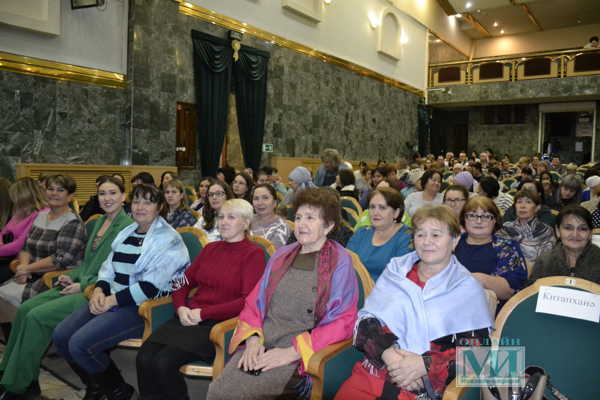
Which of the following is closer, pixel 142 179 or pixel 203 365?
pixel 203 365

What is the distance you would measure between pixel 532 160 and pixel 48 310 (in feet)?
55.5

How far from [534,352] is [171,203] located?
10.5 ft

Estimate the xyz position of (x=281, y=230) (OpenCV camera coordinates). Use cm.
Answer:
(-15, 24, 356)

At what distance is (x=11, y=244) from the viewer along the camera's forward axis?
3666mm

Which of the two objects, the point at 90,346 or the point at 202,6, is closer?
the point at 90,346

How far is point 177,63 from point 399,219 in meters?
6.39

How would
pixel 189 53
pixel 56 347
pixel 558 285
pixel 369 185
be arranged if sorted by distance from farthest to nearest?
pixel 189 53 > pixel 369 185 > pixel 56 347 > pixel 558 285

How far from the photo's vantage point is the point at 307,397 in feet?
6.93

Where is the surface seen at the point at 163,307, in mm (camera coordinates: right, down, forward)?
(-800, 628, 2660)

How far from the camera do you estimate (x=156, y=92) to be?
7.79 meters

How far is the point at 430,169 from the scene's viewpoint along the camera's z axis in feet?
15.9

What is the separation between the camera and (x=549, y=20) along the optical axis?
1845cm

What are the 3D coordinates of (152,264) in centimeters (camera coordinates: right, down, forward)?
(-88, 38, 271)

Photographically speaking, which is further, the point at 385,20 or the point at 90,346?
the point at 385,20

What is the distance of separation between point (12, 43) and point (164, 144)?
8.61 ft

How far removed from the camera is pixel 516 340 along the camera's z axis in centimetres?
184

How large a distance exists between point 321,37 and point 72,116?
659cm

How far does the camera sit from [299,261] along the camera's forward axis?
2232 millimetres

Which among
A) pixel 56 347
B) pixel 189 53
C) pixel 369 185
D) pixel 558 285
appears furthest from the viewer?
pixel 189 53

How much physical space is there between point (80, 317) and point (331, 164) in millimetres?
4438

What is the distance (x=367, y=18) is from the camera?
13062 mm

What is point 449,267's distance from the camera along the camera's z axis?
189cm
